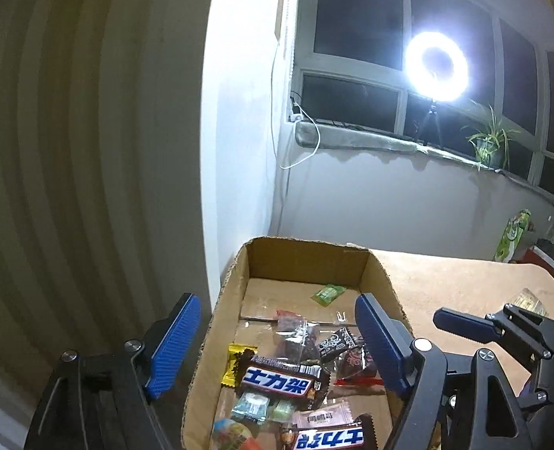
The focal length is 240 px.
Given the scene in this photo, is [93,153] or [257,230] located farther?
[257,230]

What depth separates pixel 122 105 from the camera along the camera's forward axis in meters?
0.12

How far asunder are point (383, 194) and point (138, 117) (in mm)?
799

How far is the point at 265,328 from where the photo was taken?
0.24m

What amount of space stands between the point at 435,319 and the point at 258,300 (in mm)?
197

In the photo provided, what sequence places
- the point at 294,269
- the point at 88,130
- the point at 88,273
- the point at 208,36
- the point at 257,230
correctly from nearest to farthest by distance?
the point at 208,36 < the point at 88,130 < the point at 88,273 < the point at 294,269 < the point at 257,230

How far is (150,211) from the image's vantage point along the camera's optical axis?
0.487 feet

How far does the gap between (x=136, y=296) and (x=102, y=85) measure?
0.590ft

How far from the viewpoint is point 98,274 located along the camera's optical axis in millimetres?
184

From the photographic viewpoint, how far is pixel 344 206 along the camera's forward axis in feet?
2.66

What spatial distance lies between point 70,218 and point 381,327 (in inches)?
9.10

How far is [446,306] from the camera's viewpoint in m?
0.28

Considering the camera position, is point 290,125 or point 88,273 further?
point 290,125

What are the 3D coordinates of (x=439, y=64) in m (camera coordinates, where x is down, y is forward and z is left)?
(-0.613, 0.608, -0.612)

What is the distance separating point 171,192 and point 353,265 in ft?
0.80

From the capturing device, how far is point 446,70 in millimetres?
611

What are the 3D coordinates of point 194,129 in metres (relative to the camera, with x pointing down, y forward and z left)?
(-0.053, 0.122, 0.046)

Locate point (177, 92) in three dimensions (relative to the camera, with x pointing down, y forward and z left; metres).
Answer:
(-0.075, 0.113, 0.056)

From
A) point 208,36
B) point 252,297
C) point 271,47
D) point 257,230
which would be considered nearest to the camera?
point 208,36

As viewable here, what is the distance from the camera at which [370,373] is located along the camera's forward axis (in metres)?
0.17

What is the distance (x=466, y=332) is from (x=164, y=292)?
241mm

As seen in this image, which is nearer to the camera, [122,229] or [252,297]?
[122,229]

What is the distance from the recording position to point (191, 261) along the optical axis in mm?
161
